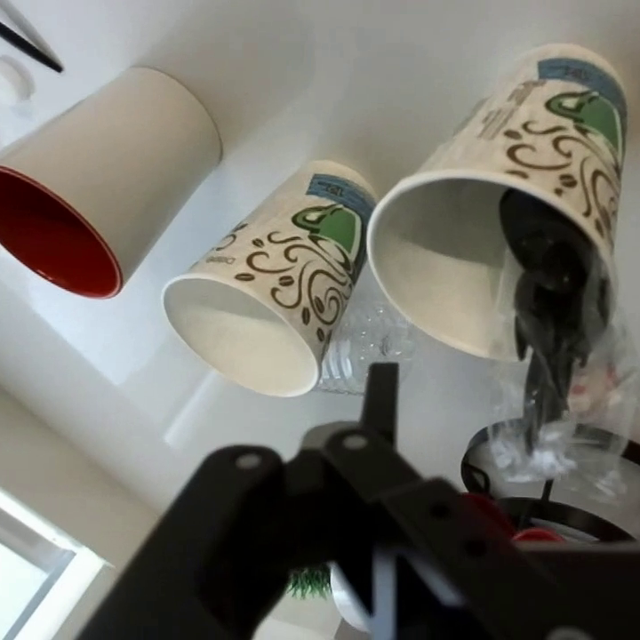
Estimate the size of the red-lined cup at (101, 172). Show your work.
Physical size: about 13.2 cm
Endpoints: (16, 258), (186, 88)
Apparent size = sqrt((186 - 16)^2 + (258 - 88)^2) = 240 px
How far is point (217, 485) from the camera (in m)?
0.106
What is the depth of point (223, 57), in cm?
34.2
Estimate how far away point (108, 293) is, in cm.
34.8
